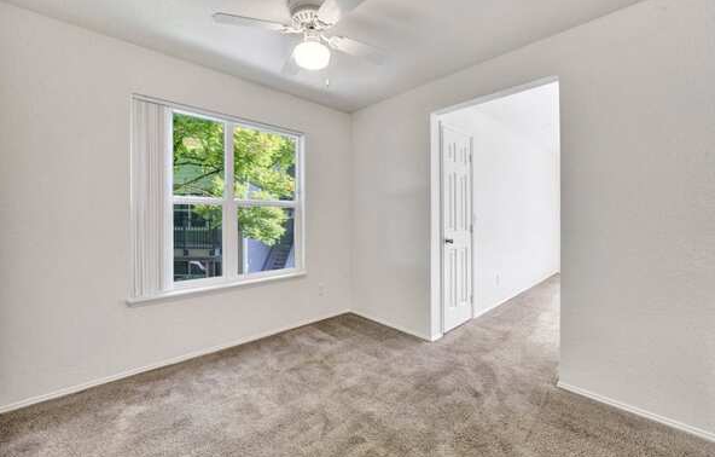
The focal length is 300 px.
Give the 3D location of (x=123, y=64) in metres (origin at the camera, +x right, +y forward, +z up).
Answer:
(-1.75, 2.17, 1.22)

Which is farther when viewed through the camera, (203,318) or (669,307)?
(203,318)

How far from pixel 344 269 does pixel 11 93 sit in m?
3.14

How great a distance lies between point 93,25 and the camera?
198 cm

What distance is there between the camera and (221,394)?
2.03 metres

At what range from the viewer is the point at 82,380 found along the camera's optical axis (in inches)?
79.6

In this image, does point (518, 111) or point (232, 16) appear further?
point (518, 111)

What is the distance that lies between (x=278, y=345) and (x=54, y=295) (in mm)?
1691

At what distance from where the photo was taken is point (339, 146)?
12.1 ft

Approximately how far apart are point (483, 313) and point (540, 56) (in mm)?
2768

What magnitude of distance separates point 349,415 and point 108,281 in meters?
1.96

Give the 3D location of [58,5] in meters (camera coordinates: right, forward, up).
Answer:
(-1.86, 1.79, 1.38)

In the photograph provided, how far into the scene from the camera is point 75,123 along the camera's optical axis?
199cm

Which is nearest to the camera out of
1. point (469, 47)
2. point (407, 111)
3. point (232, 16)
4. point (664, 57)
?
point (232, 16)

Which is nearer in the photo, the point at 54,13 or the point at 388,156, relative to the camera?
the point at 54,13

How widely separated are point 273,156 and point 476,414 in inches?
113

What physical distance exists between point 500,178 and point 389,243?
1957 millimetres

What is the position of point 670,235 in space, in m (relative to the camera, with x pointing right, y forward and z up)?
(1.81, 1.82, -0.04)

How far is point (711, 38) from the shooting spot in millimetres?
1699

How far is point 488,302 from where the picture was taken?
3903mm

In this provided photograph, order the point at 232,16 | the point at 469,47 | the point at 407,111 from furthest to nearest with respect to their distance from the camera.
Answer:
the point at 407,111, the point at 469,47, the point at 232,16

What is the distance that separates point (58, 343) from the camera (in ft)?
6.34

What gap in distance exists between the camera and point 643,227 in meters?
1.91
